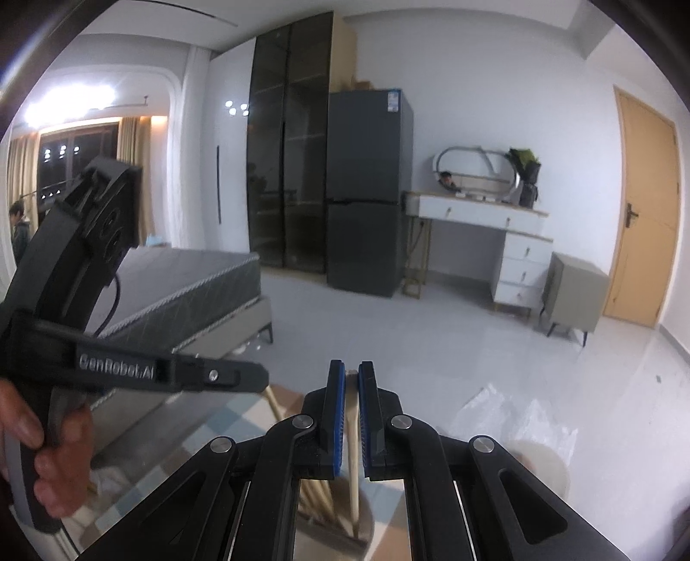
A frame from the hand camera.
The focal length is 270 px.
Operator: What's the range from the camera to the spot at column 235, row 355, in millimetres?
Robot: 1148 millimetres.
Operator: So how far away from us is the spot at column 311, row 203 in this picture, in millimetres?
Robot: 1837 millimetres.
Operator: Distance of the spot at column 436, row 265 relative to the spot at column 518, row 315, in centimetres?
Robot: 80.8 centimetres.
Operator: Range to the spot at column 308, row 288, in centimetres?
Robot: 193.8 centimetres.
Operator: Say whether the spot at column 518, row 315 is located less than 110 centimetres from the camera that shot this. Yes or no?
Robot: No.
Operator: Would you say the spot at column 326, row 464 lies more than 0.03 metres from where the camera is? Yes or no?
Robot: Yes.
